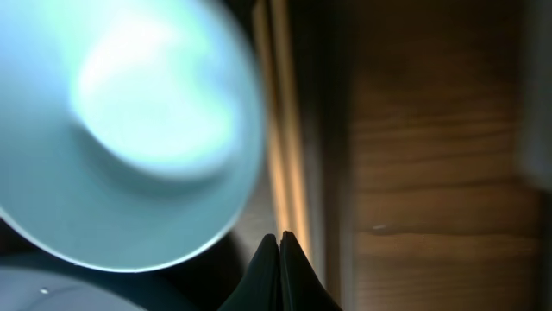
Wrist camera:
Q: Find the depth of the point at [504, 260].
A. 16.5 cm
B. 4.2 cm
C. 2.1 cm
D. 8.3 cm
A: A.
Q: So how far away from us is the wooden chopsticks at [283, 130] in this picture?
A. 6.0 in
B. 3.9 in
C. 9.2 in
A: A.
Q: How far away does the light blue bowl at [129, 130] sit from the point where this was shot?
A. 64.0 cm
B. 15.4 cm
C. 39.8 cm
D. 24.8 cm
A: B.
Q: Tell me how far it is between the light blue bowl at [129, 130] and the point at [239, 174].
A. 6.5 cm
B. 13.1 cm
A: A.
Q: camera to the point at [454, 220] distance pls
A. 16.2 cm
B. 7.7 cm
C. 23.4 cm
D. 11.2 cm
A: A.
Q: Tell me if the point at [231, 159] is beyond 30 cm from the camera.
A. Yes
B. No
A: B.
